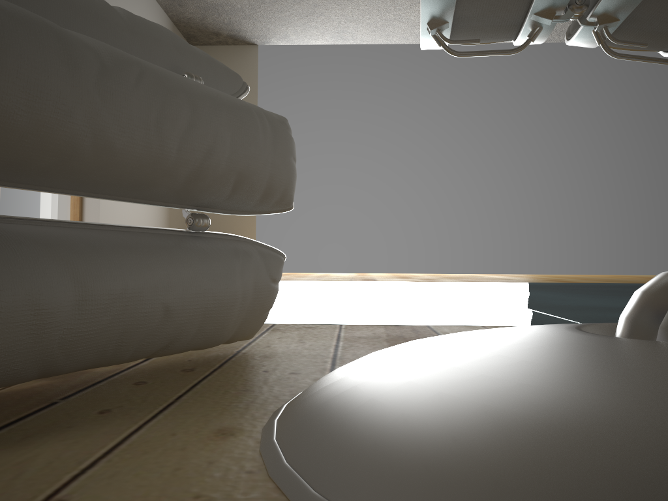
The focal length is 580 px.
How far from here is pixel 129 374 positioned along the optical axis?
57cm

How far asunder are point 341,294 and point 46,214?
247 centimetres

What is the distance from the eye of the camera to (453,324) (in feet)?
3.46

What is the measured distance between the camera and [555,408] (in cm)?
26

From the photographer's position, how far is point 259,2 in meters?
5.21

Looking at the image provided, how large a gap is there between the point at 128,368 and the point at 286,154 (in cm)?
29

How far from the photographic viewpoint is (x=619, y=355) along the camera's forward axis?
32cm

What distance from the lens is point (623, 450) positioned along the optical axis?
222 millimetres

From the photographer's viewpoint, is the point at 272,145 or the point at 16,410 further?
the point at 272,145

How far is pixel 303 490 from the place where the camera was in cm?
27

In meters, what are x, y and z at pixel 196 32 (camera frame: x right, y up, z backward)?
(-1.40, 2.05, -5.91)

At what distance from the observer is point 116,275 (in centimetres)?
49

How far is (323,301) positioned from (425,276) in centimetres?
336

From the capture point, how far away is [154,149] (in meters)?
0.49

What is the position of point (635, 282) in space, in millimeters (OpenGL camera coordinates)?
(1829, -302, -3514)

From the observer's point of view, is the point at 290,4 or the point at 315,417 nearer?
the point at 315,417

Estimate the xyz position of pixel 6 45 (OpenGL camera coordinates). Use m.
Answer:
(-0.21, 0.12, -0.37)

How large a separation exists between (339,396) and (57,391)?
0.94 ft

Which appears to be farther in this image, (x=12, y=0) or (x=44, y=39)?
(x=12, y=0)

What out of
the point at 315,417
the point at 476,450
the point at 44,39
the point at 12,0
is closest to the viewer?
the point at 476,450

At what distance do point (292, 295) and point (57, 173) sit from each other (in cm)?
155

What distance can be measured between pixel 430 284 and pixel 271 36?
3.96 metres

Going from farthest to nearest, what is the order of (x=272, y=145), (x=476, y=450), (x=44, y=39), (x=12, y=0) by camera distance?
(x=272, y=145)
(x=12, y=0)
(x=44, y=39)
(x=476, y=450)
